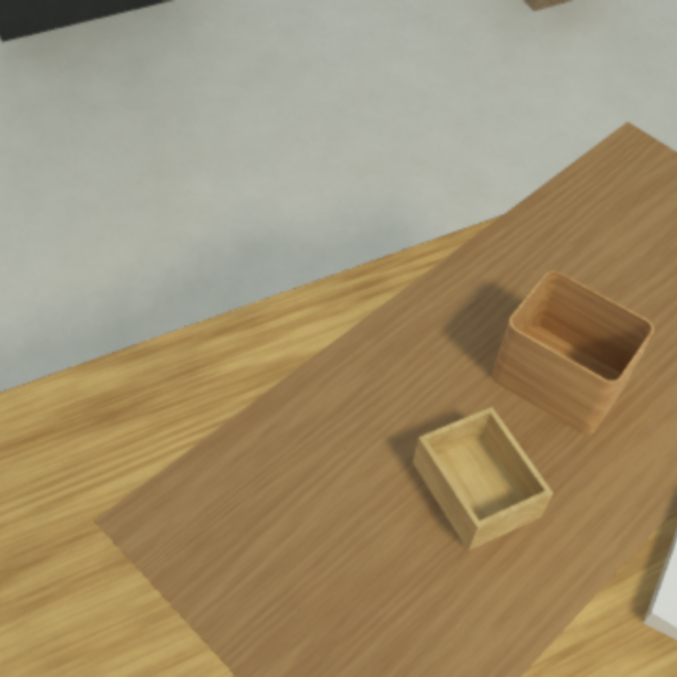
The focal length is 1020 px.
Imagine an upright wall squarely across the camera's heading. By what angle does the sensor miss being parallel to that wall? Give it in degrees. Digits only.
52
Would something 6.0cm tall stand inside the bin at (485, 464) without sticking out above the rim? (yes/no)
No.
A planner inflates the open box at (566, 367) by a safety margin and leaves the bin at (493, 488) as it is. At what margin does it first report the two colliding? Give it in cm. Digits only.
4.1
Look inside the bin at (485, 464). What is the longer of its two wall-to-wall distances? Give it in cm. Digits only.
6.3
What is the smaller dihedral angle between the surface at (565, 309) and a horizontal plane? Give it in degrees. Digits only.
90
